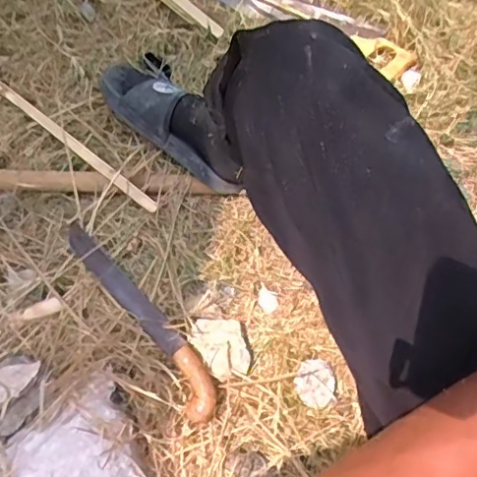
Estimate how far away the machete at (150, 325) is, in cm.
71.9
